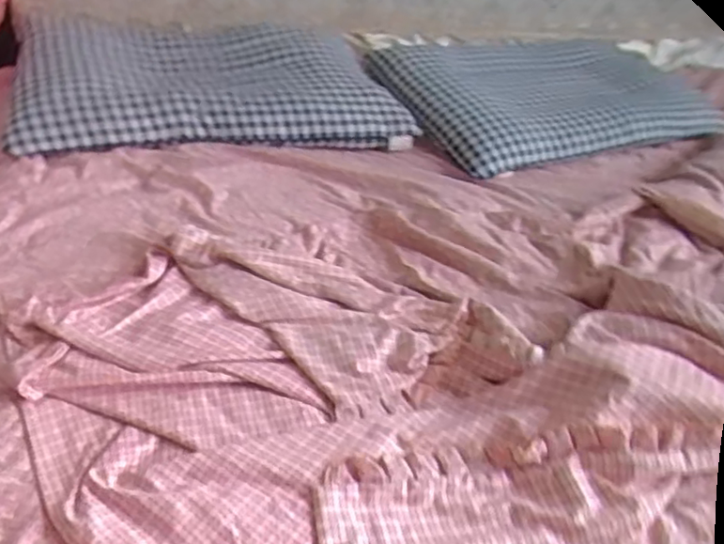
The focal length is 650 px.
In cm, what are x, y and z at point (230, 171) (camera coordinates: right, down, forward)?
(-21.3, -16.3, 105.4)

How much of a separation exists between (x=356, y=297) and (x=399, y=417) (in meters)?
0.194

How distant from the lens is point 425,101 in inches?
53.01

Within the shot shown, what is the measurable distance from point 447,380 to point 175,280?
354mm

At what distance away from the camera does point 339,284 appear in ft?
2.728

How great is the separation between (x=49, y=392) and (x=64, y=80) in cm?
64.5

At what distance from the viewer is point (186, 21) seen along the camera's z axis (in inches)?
58.90

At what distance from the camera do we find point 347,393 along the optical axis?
2.238ft

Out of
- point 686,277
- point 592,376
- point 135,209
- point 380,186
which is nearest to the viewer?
point 592,376

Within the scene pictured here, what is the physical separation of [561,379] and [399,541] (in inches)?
9.35

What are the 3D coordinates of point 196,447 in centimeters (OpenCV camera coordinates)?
(-15.2, 16.2, 60.1)

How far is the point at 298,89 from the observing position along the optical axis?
1263 mm

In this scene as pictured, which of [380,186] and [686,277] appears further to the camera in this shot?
[380,186]

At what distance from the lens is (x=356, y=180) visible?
111.4 cm

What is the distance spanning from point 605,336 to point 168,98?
2.676 feet

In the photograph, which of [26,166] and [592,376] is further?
[26,166]

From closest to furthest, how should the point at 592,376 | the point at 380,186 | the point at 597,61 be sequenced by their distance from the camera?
1. the point at 592,376
2. the point at 380,186
3. the point at 597,61

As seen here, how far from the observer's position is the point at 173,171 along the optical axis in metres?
1.054

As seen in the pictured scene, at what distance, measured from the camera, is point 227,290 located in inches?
31.25

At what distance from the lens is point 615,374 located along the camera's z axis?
652 millimetres

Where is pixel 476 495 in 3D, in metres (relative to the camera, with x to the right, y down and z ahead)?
(0.105, 0.205, 0.598)

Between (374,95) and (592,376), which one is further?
(374,95)

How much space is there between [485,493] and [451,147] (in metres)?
0.773
